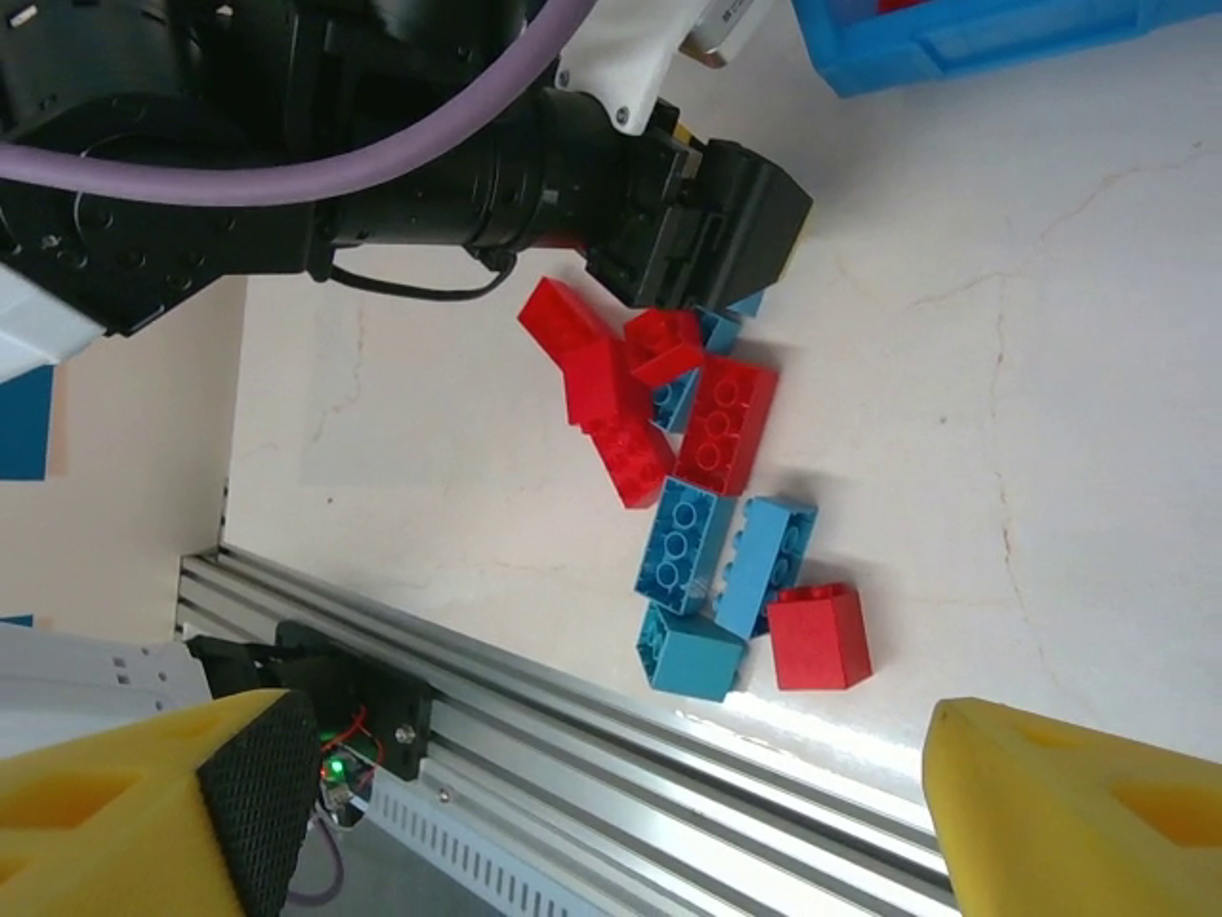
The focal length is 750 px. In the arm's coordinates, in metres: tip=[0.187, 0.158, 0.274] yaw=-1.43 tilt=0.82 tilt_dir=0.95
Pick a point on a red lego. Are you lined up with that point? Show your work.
Red lego: at (736, 390)
Where the gripper would land, going straight down: (1011, 576)
Gap right in the picture ~ -0.113 m
Gap up in the picture ~ 0.083 m
Picture right, in the arm's axes = (cos(yaw), sin(yaw)) = (cos(-1.43), sin(-1.43)) = (0.140, -0.990)
Picture up, in the arm's axes = (-sin(yaw), cos(yaw)) = (0.990, 0.140)
Move = gap right * picture right + gap up * picture up = -0.113 * (0.140, -0.990) + 0.083 * (0.990, 0.140) = (0.066, 0.123) m
New position = tip + move = (0.187, 0.158) + (0.066, 0.123) = (0.253, 0.281) m
Distance to move = sqrt(0.066**2 + 0.123**2) = 0.140 m
Lined up (within 0.02 m)? 0.140 >= 0.02, so no
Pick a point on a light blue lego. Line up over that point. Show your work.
Light blue lego: at (770, 545)
Where the gripper would land, going straight down: (1011, 576)
Gap right in the picture ~ -0.092 m
Gap up in the picture ~ 0.010 m
Picture right, in the arm's axes = (cos(yaw), sin(yaw)) = (cos(-1.43), sin(-1.43)) = (0.140, -0.990)
Picture up, in the arm's axes = (-sin(yaw), cos(yaw)) = (0.990, 0.140)
Move = gap right * picture right + gap up * picture up = -0.092 * (0.140, -0.990) + 0.010 * (0.990, 0.140) = (-0.003, 0.092) m
New position = tip + move = (0.187, 0.158) + (-0.003, 0.092) = (0.184, 0.250) m
Distance to move = sqrt((-0.003)**2 + 0.092**2) = 0.092 m
Lined up already (within 0.02 m)? 0.092 >= 0.02, so no
